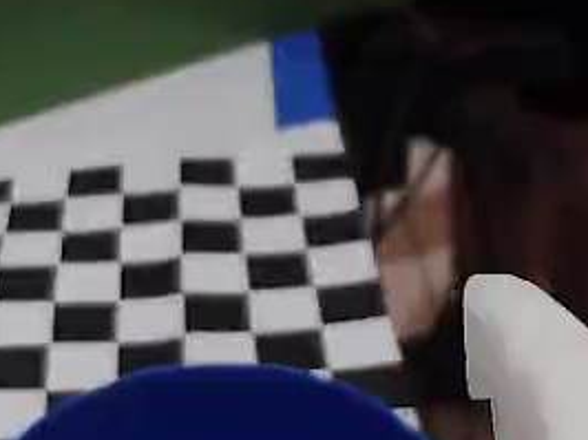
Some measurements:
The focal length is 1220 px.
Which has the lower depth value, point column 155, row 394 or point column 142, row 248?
point column 155, row 394
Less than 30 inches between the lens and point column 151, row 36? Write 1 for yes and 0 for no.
1
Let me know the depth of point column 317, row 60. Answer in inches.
19.9 inches
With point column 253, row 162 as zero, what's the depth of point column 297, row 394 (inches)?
-6.3 inches
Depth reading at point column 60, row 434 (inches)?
10.6 inches
